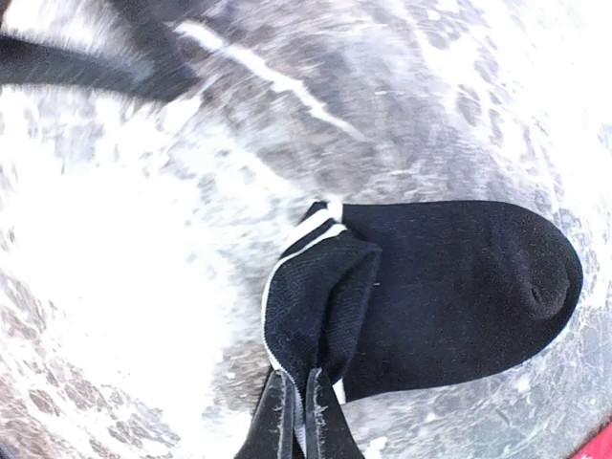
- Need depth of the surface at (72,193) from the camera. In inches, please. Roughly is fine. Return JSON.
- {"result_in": 4}
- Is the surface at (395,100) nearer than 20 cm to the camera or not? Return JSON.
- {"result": true}
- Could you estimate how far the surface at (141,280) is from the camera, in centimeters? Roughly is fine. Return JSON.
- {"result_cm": 11}
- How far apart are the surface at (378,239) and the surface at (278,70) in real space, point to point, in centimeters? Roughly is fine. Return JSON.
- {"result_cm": 8}
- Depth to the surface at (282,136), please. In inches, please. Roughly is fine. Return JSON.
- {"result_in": 5}
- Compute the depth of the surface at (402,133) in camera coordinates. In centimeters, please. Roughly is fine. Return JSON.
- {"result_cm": 12}
